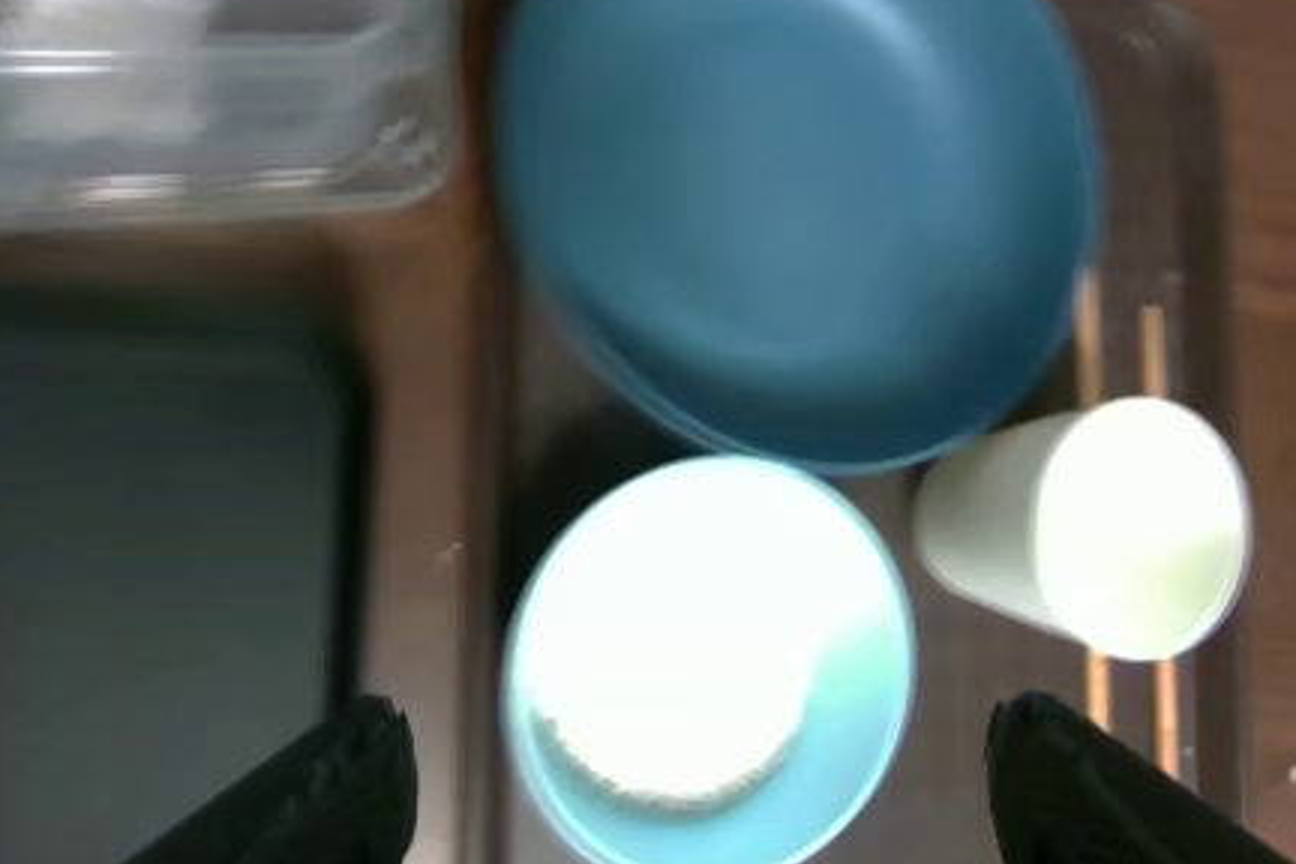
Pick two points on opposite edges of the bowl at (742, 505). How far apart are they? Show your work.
Real size: about 12.1 cm
Edge pixels: (554, 830), (863, 520)
Size in the image = sqrt((863 - 554)^2 + (830 - 520)^2) = 438 px
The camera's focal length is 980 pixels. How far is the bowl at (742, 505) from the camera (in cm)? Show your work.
Distance from the camera = focal length * real size / size in the image = 980 * 12.1 / 438 = 27.1 cm
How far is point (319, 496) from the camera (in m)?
0.28
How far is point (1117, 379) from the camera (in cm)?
38.7
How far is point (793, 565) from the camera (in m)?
0.31
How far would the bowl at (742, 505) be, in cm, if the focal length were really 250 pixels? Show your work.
Distance from the camera = focal length * real size / size in the image = 250 * 12.1 / 438 = 6.9 cm
